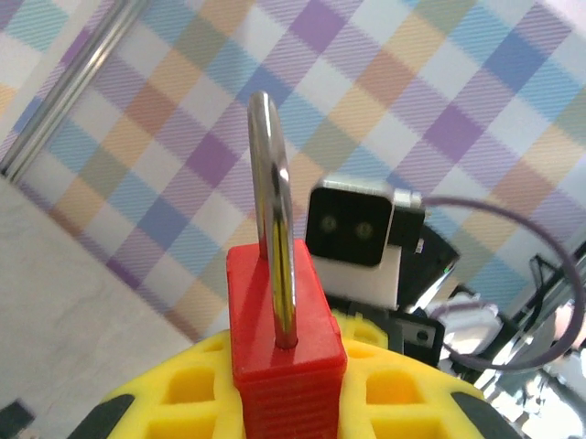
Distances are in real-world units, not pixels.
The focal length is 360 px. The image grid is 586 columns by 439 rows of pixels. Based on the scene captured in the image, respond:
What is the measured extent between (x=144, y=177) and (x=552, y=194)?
0.84 m

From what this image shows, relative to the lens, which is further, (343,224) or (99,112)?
(99,112)

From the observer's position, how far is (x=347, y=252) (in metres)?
0.18

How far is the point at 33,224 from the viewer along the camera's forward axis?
66.5 cm

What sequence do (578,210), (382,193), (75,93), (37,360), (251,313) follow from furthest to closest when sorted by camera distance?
(75,93)
(578,210)
(37,360)
(382,193)
(251,313)

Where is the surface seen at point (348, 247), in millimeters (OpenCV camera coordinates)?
(31, 14, 183)

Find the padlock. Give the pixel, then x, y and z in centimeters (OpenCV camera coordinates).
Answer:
[284, 366], at (-0.1, 2.6, 6.3)

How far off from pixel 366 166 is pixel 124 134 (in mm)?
523

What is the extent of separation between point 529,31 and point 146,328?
3.005ft

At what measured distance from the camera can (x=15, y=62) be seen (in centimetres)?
64.5

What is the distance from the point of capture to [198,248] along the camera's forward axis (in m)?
0.78

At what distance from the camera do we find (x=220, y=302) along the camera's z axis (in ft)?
2.55

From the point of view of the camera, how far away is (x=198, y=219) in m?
0.77

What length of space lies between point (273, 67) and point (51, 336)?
0.61 meters

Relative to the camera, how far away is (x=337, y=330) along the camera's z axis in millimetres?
69

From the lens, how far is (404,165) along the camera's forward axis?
2.393ft

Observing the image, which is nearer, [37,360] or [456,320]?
[456,320]

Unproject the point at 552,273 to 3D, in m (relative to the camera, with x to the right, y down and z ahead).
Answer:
(0.493, 0.099, 0.662)
